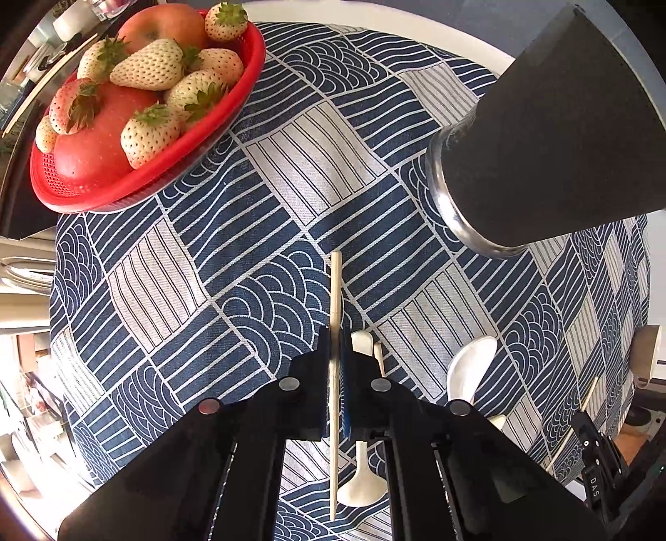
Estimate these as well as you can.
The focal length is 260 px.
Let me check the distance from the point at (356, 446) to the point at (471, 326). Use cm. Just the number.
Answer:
11.9
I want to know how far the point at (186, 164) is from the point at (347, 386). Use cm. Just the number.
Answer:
12.6
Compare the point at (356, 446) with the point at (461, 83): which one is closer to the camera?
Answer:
point at (356, 446)
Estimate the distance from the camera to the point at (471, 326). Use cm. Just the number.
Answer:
16.3
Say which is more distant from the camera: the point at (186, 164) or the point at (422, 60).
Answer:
point at (422, 60)
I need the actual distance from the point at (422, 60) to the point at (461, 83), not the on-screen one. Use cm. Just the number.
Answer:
4.5
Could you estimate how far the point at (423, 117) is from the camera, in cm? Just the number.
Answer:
17.1
